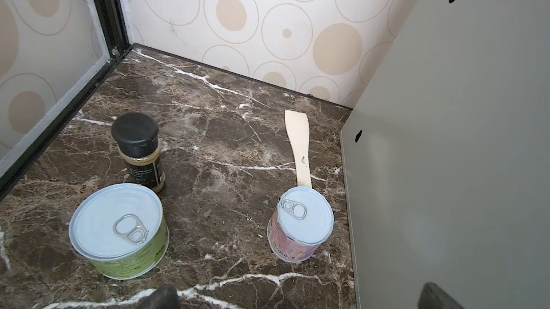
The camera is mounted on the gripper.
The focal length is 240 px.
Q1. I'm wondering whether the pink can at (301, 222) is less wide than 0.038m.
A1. No.

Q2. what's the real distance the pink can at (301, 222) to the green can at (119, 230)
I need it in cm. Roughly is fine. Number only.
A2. 19

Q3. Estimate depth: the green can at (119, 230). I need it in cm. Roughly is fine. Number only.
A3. 23

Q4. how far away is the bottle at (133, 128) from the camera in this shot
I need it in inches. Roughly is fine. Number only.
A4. 10

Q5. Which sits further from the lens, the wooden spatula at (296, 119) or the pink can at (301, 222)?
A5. wooden spatula

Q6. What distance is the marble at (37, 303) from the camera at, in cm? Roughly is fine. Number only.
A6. 23

